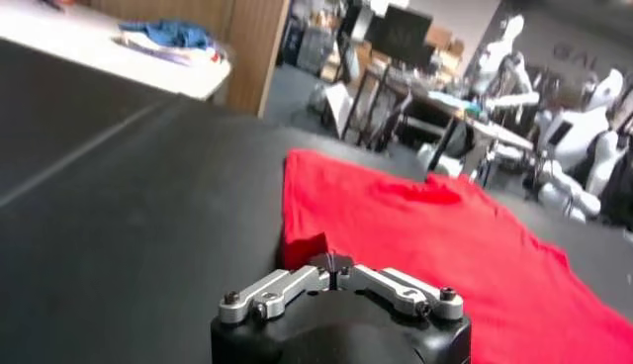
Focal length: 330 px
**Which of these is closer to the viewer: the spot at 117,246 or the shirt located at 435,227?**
the spot at 117,246

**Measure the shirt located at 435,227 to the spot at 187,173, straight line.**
around 14.5 inches

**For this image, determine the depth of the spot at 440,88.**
around 125.0 inches

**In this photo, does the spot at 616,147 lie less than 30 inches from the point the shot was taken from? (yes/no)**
no

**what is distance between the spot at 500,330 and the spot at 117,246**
around 15.3 inches

